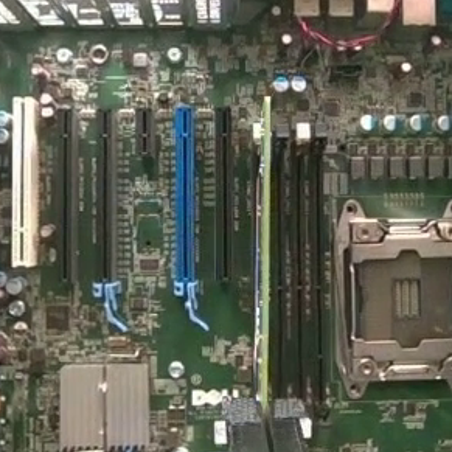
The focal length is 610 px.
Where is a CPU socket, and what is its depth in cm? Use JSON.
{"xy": [406, 326], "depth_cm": 32.1}
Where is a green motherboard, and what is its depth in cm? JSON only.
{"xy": [299, 135], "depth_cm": 30.8}
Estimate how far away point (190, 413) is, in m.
0.32
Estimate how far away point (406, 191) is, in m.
0.33
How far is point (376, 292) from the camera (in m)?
0.32
